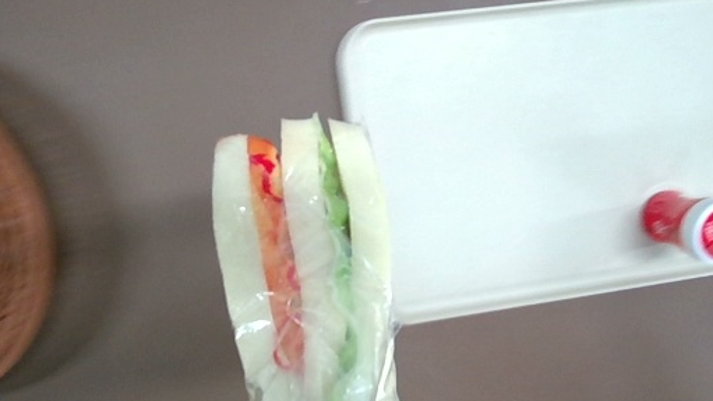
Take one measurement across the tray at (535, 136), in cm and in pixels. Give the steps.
Real size ≈ 27.0 cm
Edges: (546, 2), (583, 296)
Apparent size = √((583 − 546)² + (296 − 2)²) = 296 px
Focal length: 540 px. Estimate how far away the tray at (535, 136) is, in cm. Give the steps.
Depth = focal length × real size / apparent size = 540 × 27.0 / 296 = 49.3 cm
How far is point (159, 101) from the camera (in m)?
0.444
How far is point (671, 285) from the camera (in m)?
0.529
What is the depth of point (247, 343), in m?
0.134
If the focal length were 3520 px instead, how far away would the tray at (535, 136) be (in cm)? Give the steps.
Depth = focal length × real size / apparent size = 3520 × 27.0 / 296 = 321.1 cm
